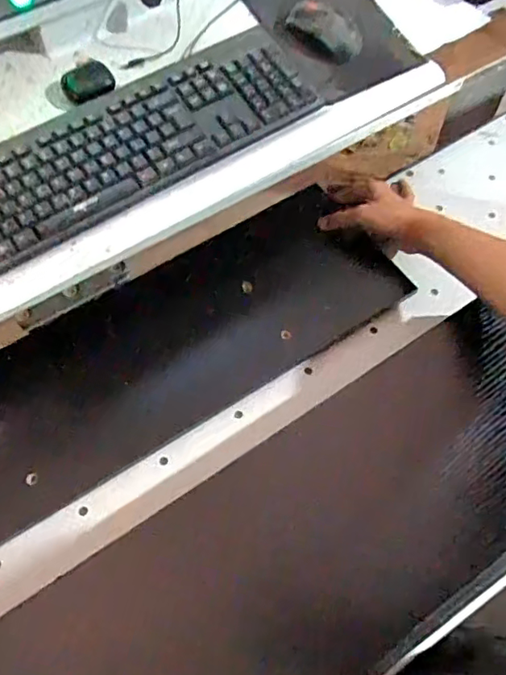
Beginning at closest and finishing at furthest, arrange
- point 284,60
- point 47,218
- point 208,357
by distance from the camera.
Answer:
point 47,218 < point 284,60 < point 208,357

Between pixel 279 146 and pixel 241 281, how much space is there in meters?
0.173

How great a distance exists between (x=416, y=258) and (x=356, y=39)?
0.901ft

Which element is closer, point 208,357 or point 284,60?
point 284,60

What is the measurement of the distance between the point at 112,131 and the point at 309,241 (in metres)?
0.288

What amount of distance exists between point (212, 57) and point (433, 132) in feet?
4.535

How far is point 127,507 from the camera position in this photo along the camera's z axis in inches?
24.67

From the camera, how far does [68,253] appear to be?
0.591 m

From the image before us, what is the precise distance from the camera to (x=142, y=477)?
643 mm

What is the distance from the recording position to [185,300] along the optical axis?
2.411 ft

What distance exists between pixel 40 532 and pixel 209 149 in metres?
0.453

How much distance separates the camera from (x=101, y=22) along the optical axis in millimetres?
698

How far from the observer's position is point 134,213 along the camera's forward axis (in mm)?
614

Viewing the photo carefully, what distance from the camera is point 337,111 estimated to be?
70.1cm

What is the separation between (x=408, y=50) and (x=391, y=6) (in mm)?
335

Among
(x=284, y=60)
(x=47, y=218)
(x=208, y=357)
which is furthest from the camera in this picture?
(x=208, y=357)

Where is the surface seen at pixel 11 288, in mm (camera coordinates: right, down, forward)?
(-240, -48, 569)

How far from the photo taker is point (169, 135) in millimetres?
635

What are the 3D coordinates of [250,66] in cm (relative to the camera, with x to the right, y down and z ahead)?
(-0.4, -31.8, 67.9)

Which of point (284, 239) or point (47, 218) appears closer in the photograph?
point (47, 218)

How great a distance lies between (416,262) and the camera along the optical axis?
74.2 centimetres

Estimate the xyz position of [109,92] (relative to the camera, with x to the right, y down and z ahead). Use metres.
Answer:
(-0.164, -0.279, 0.652)

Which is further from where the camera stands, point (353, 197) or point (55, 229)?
point (353, 197)
